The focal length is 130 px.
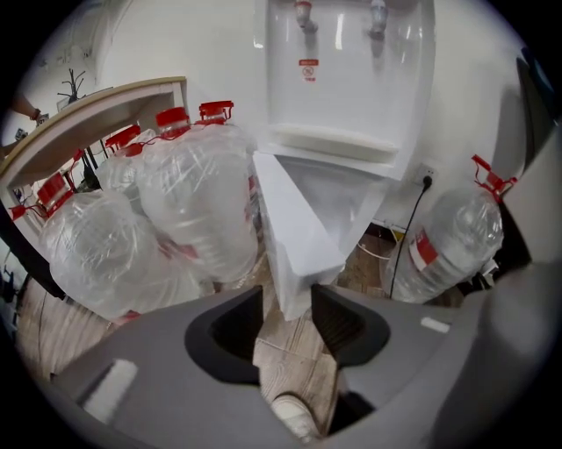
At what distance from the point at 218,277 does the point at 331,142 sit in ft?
1.546

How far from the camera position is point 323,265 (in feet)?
0.278

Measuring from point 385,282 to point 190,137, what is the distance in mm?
737

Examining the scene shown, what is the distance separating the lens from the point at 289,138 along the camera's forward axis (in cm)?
21.0

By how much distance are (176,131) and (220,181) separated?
13.7cm

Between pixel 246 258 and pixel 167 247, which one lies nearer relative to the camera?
pixel 167 247

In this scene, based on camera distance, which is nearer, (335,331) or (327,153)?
(335,331)

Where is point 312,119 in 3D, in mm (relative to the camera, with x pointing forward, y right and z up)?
(206, 54, 194)

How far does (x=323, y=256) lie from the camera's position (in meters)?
0.089

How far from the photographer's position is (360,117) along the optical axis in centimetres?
17.3

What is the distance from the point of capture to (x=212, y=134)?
22.5 centimetres

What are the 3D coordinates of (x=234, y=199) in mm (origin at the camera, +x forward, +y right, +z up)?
(302, -115, 58)

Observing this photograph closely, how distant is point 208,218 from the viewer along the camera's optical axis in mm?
257

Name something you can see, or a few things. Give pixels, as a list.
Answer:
- red handle (494, 182)
- white water dispenser (352, 70)

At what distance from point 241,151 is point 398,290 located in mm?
672

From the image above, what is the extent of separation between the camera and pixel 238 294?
0.250 ft

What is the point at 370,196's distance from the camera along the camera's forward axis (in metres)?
0.275
